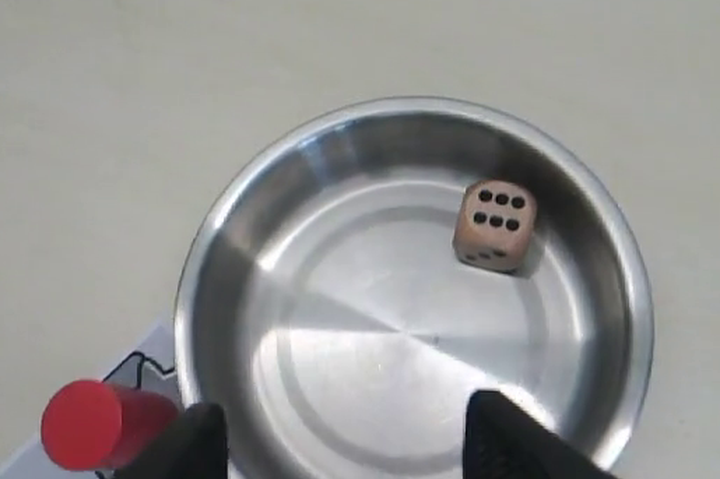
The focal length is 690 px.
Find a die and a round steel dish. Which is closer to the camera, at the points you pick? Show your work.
Die: pixel (497, 215), depth ≈ 27.2 cm
Round steel dish: pixel (339, 331), depth ≈ 30.4 cm
Depths: 27.2 < 30.4
Answer: die
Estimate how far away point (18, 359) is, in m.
0.335
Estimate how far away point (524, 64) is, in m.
0.323
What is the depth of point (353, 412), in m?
0.294
